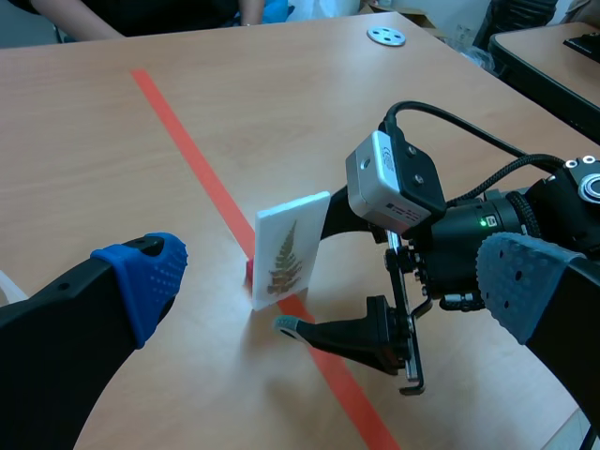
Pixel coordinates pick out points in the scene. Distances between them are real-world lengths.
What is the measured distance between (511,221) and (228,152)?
295mm

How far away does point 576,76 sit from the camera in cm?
75.9

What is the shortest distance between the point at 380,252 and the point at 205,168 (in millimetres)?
200

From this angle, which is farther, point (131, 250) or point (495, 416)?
point (495, 416)

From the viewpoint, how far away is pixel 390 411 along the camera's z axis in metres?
0.27

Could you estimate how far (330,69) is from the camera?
0.54 m

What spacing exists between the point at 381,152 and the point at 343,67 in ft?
1.38

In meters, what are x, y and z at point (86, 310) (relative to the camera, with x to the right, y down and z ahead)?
(-0.045, 0.016, 0.075)

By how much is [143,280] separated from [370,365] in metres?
0.17

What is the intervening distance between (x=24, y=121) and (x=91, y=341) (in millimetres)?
423

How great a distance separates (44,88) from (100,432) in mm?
387

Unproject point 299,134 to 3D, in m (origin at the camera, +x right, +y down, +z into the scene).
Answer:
(-0.004, -0.118, 0.445)

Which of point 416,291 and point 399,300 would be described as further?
point 416,291

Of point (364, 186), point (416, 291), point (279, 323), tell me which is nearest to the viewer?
point (364, 186)

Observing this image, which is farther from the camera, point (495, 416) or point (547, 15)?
point (547, 15)

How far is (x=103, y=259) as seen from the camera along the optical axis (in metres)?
0.08

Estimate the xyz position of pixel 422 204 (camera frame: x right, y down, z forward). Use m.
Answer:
(0.060, -0.014, 0.186)

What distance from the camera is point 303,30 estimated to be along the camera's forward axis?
0.60 meters

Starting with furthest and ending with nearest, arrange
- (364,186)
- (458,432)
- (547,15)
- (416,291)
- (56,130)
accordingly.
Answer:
(547,15) → (56,130) → (416,291) → (458,432) → (364,186)

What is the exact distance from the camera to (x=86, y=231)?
0.32m

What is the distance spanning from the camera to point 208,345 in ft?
0.92

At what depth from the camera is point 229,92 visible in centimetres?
47.2

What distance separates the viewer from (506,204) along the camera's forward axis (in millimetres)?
212
